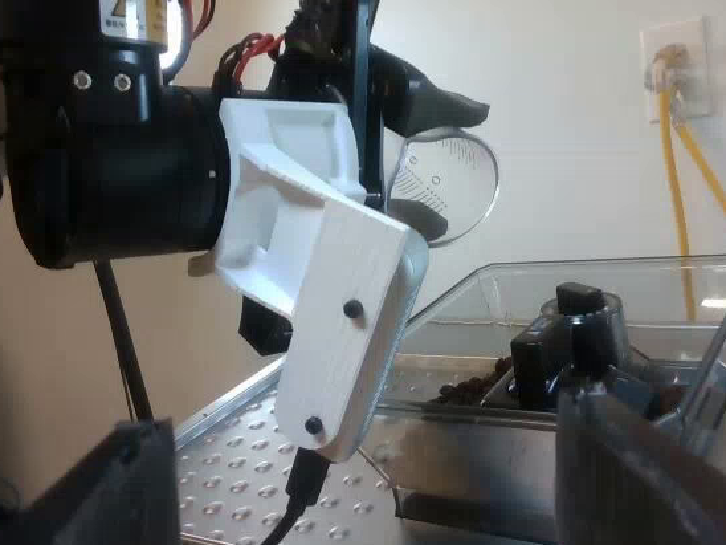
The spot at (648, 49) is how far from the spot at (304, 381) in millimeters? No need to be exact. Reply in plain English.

Best guess: 913mm.

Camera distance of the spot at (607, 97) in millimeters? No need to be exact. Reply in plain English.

The camera is 1072mm from the spot at (607, 97).

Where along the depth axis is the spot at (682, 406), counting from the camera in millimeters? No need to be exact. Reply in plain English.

Roughly 250mm from the viewpoint.

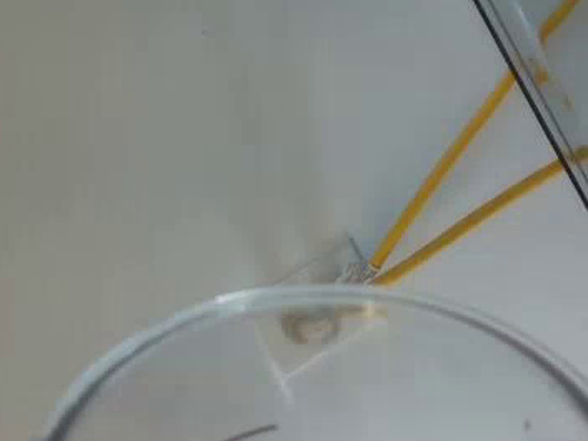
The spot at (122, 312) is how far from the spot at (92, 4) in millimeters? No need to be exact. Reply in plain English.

Best guess: 261mm.

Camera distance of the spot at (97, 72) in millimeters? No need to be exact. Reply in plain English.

The camera is 869mm from the spot at (97, 72).

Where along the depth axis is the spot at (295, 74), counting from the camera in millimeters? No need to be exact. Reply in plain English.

Roughly 872mm from the viewpoint.

